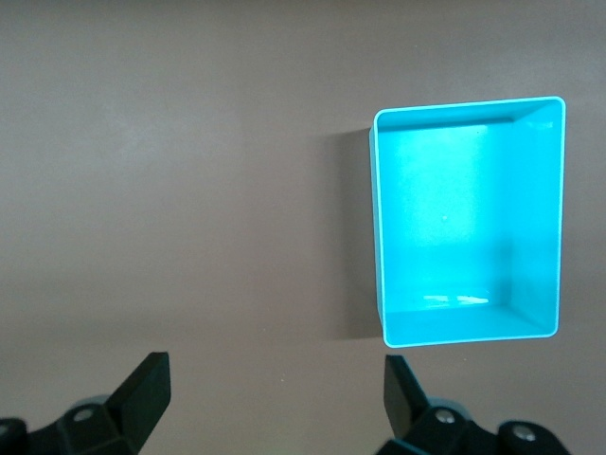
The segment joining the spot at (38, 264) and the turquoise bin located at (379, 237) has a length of 0.553 m.
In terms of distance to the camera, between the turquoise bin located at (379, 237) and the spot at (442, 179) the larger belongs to the spot at (442, 179).
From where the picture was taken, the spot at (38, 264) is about 0.600 m away.
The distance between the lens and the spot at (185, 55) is 0.546 m.
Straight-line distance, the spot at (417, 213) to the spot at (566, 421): 0.456 m.
